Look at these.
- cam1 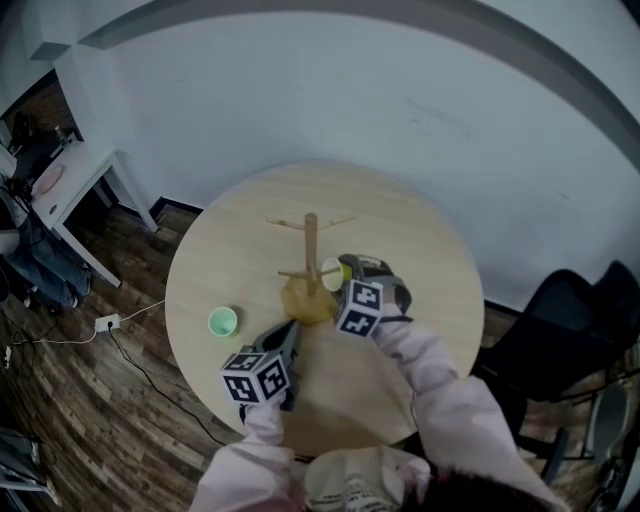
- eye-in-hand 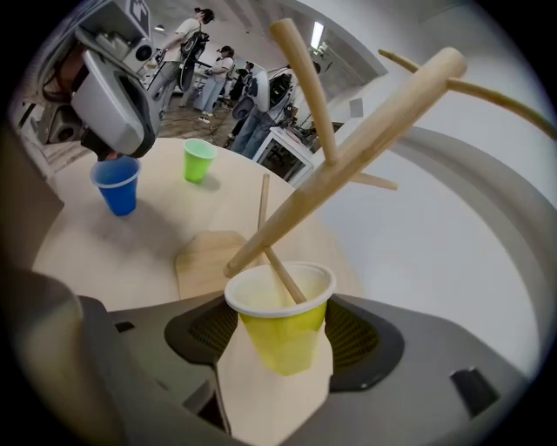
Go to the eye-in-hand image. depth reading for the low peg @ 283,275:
11.2 cm.
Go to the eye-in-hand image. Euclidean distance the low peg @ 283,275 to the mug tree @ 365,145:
11.2 cm.
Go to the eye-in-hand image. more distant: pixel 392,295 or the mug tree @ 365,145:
Pixel 392,295.
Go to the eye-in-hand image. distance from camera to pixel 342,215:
90.0 cm.
